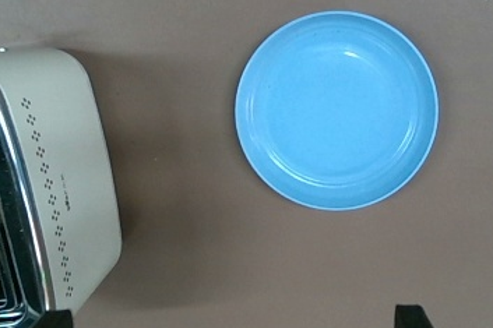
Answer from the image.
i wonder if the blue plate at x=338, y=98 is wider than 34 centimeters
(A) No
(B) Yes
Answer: (A) No
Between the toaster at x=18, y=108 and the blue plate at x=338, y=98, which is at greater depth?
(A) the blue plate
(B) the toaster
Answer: (A) the blue plate
